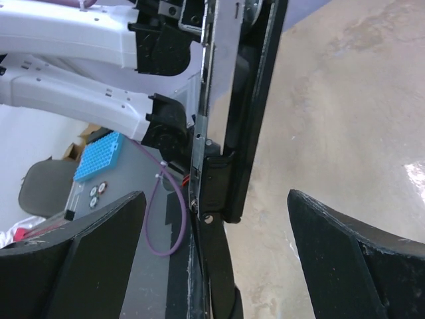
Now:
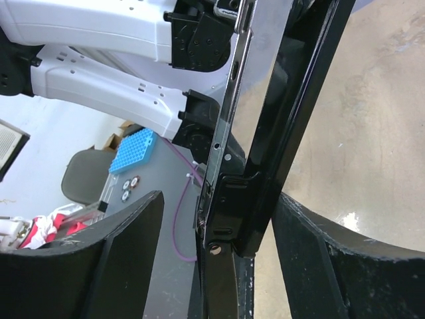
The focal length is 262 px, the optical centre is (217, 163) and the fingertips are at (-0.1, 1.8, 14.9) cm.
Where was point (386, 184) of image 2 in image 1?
[331, 168]
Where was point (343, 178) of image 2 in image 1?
[297, 166]
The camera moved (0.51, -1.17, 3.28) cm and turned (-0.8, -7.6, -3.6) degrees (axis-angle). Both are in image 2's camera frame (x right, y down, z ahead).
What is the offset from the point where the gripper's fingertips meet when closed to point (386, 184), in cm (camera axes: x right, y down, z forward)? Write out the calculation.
Match in image 1: (331, 168)
Lens distortion: small, but the point shifts too little to triangulate reliably
Depth ≈ 30.0 cm
Right of the camera = (x − centre x) × depth ÷ focal length = (386 − 217) × 30.0 ÷ 262 = 19.4 cm
Down from the camera = (y − centre y) × depth ÷ focal length = (184 − 163) × 30.0 ÷ 262 = 2.4 cm
From the fingertips = (right, down, depth) − fingertips = (19.4, 2.4, 30.0) − (-0.1, 1.8, 14.9) = (19.5, 0.6, 15.1) cm
Between the fingers? no
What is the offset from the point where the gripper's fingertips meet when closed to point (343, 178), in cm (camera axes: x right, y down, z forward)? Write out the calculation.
Match in image 1: (297, 166)
Lens distortion: small
With the camera's turn undone = (297, 166) rotated by (0.8, 7.6, 3.6) degrees = (337, 169)
Shift in y = 169 − 178 = -9 px, too small to triangulate
Depth ≈ 33.9 cm
Right of the camera = (x − centre x) × depth ÷ focal length = (343 − 217) × 33.9 ÷ 262 = 16.3 cm
Down from the camera = (y − centre y) × depth ÷ focal length = (178 − 163) × 33.9 ÷ 262 = 1.9 cm
From the fingertips = (right, down, depth) − fingertips = (16.3, 1.9, 33.9) − (-0.1, 1.8, 14.9) = (16.4, 0.1, 19.0) cm
Between the fingers? no
